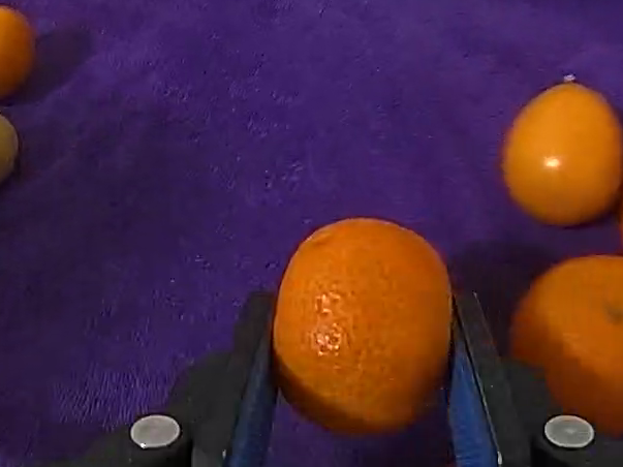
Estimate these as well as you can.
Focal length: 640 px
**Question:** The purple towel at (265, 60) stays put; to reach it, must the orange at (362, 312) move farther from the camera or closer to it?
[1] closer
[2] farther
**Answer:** [2] farther

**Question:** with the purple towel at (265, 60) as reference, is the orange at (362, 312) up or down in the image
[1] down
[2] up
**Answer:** [1] down

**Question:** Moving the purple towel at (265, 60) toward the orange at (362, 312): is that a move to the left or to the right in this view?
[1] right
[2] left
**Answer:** [1] right

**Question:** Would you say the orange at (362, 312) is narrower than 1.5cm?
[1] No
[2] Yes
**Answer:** [1] No

